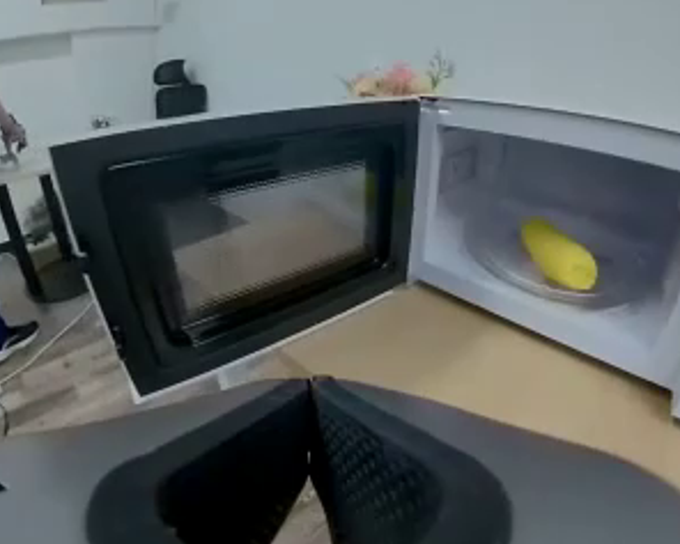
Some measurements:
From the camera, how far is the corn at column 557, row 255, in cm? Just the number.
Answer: 36.4
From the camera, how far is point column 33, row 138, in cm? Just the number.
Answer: 167.4
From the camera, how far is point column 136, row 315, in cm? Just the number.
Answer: 26.0
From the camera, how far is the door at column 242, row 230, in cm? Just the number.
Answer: 30.1
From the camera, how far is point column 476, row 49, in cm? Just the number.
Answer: 91.8
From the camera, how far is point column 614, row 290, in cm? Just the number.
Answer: 37.3
